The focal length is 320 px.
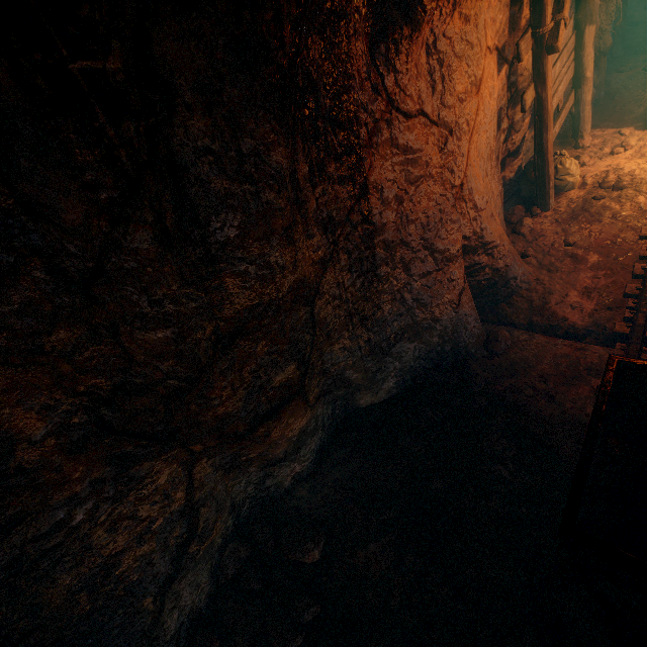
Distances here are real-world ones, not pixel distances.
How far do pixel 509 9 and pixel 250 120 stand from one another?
5092mm

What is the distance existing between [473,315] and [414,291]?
112 cm

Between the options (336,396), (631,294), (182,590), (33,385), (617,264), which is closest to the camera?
(33,385)

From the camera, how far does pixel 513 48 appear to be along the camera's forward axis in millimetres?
4926

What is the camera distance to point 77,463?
6.51 ft

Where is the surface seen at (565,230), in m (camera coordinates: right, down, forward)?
(4.40, -1.68, 5.88)

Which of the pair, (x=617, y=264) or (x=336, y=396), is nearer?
(x=336, y=396)

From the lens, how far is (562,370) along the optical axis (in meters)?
4.21

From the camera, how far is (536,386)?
4113 millimetres

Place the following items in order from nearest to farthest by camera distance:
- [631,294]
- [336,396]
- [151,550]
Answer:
[151,550] < [336,396] < [631,294]

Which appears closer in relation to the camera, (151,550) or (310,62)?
(310,62)

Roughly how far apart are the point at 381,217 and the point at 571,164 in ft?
17.0

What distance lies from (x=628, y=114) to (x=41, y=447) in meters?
11.1

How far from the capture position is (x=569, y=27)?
5.73 metres

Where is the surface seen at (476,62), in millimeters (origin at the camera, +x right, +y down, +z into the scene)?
(1858, -3170, 3924)

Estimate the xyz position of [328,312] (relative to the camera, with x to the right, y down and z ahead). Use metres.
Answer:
(0.05, -0.11, 3.39)

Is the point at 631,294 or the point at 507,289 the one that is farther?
the point at 507,289

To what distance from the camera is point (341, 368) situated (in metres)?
4.06

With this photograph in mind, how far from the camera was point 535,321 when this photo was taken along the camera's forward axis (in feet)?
16.8

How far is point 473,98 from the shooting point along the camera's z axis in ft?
13.4

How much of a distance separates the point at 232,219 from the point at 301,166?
876 millimetres

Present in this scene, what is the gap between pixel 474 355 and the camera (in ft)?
15.5

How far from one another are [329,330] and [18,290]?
2559mm
